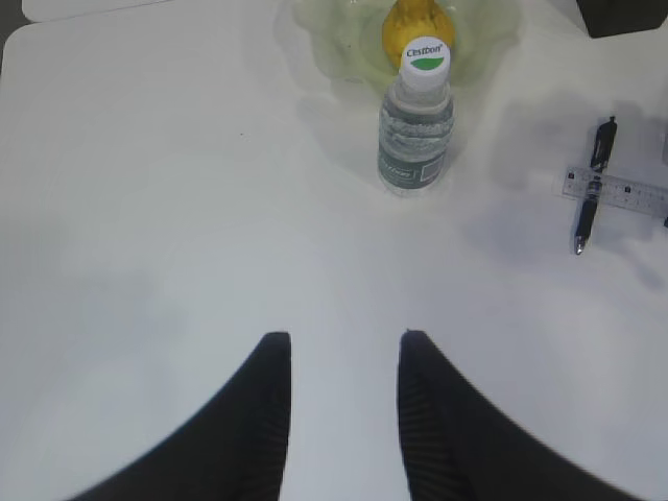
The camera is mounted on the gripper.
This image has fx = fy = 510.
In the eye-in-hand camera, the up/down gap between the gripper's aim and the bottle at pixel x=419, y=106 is 2.6 cm up.
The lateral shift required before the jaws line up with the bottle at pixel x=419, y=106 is 5.7 cm right.
